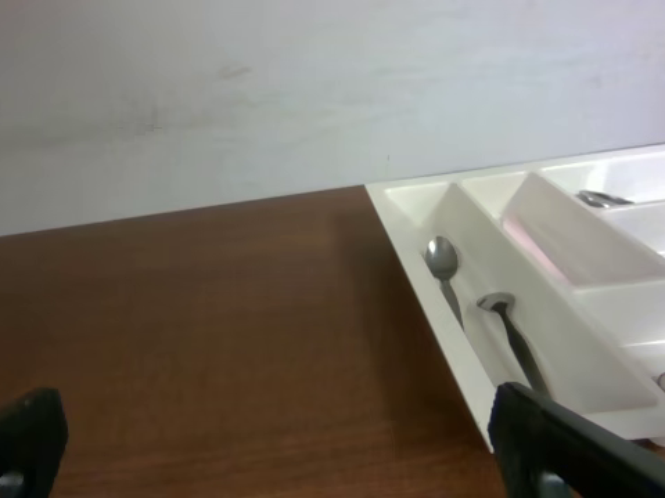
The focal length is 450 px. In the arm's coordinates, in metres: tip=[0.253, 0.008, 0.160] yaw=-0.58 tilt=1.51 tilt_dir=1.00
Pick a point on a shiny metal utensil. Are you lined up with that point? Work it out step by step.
Shiny metal utensil: pixel (496, 302)
Spot straight below the gripper: below the image
Error right in the image ≈ 0.153 m
Error up in the image ≈ 0.225 m
Image right, in the arm's axes = (cos(yaw), sin(yaw)) = (cos(-0.58), sin(-0.58)) = (0.836, -0.548)
Image up, in the arm's axes = (-sin(yaw), cos(yaw)) = (0.548, 0.836)
Move = error right × image right + error up × image up = 0.153 × (0.836, -0.548) + 0.225 × (0.548, 0.836) = (0.251, 0.104) m
New position = tip + move = (0.253, 0.008) + (0.251, 0.104) = (0.504, 0.112) m
Length of the move = √(0.251² + 0.104²) = 0.272 m
Lined up (within 0.02 m)? 0.272 ≥ 0.02, so no
